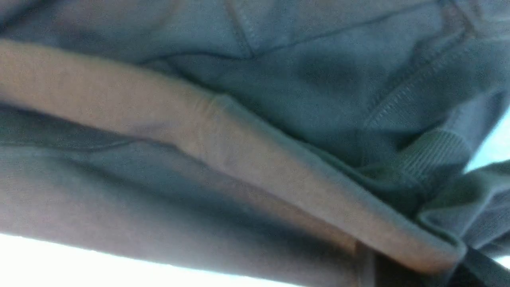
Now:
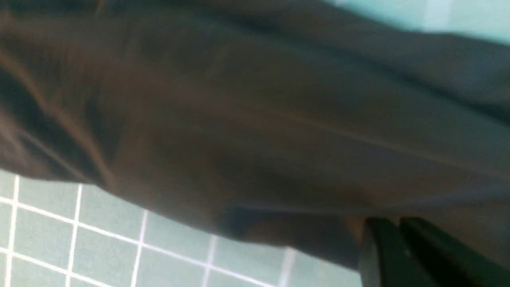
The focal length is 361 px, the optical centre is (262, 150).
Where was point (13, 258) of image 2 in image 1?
out of view
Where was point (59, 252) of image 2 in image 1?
out of view
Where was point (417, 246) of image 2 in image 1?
on the gripper
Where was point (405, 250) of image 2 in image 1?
on the gripper
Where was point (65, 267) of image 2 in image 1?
out of view
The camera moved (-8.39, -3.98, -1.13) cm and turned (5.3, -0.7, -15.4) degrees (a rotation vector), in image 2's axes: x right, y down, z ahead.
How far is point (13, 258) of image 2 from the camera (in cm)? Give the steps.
Same point in image 1: out of view, so can't triangulate
Estimated depth ≈ 25.4 cm
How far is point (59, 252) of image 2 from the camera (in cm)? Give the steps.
Same point in image 1: out of view, so can't triangulate
Estimated depth ≈ 24.6 cm
